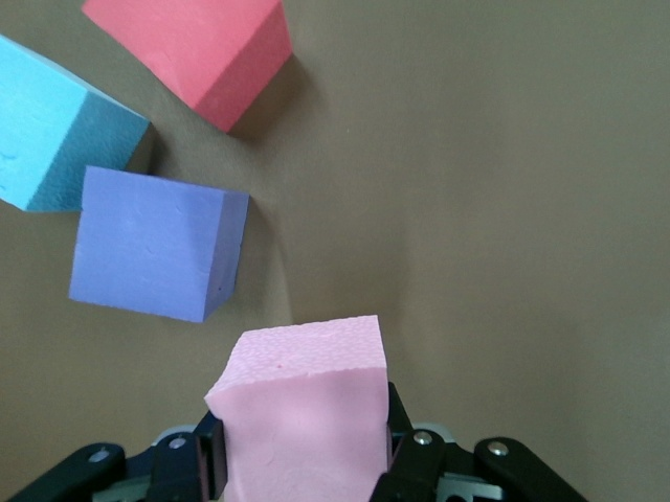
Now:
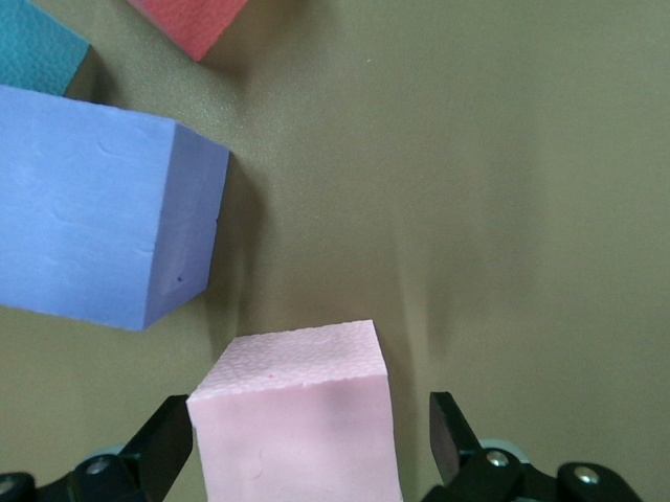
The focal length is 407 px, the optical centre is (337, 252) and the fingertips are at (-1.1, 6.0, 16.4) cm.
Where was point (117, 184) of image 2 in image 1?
[187, 231]
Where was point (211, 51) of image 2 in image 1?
[235, 125]
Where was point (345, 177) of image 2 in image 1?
[332, 213]
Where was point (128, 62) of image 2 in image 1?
[176, 133]
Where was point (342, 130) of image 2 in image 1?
[329, 180]
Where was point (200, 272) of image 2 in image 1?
[230, 282]
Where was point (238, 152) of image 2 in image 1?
[255, 196]
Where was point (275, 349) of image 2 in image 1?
[284, 342]
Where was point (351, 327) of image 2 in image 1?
[356, 322]
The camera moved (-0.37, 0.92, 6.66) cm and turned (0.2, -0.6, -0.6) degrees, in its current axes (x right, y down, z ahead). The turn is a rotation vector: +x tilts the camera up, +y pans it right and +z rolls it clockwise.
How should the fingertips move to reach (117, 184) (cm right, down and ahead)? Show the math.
Same point in image 1: (187, 231)
Lens distortion: small
With the camera's turn undone = (187, 231) rotated by (-0.2, 0.6, 0.6) degrees = (192, 231)
Parallax in x = 192 - 117 = 75 px
Pixels from centre = 192 - 337 = -145 px
Depth = (focal length * move right - pixels from centre * move ahead) / parallax = (407 * (-0.37) - (-145) * 6.66) / 75 = (-150.59 - (-965.7)) / 75 = 815.11 / 75 = 10.9 cm
Right of the camera = (x - centre x) * depth / focal length = (117 - 337) * 10.9 / 407 = -5.9 cm
Down from the camera = (y - centre y) * depth / focal length = (184 - 252) * 10.9 / 407 = -1.8 cm
Offset = (right, down, depth) - fingertips = (-5.9, -1.8, 10.9) - (-1.1, 6.0, 16.4) = (-4.8, -7.8, -5.5) cm
Is that point where the fingertips would close? no
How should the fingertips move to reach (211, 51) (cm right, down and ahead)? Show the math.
Same point in image 1: (235, 125)
Lens distortion: small
With the camera's turn undone = (235, 125) rotated by (-0.2, 0.6, 0.6) degrees = (241, 126)
Parallax in y = 126 - 51 = 75 px
Pixels from centre = 126 - 252 = -126 px
Depth = (focal length * move down - pixels from centre * move ahead) / parallax = (407 * 0.92 - (-126) * 6.66) / 75 = (374.44 - (-839.16)) / 75 = 1213.6 / 75 = 16.2 cm
Right of the camera ~ -5.0 cm
Down from the camera ~ -8.2 cm
Offset = (right, down, depth) - fingertips = (-5.0, -8.2, 16.2) - (-1.1, 6.0, 16.4) = (-3.9, -14.2, -0.2) cm
Is that point where the fingertips would close? no
